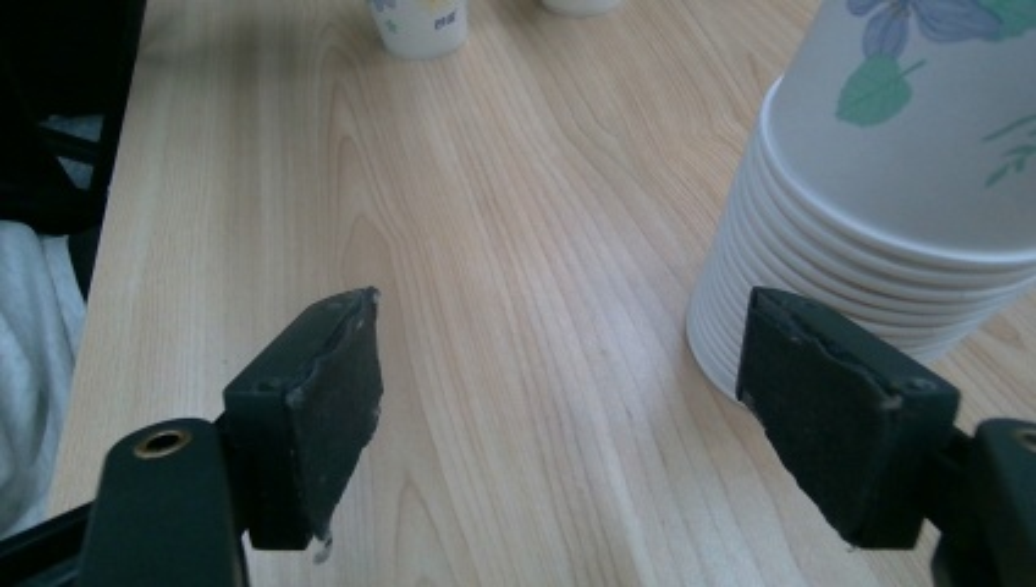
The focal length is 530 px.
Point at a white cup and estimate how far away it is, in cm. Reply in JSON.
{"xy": [421, 25], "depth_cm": 30.1}
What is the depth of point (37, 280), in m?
0.27
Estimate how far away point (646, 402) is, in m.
0.19
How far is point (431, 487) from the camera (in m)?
0.18
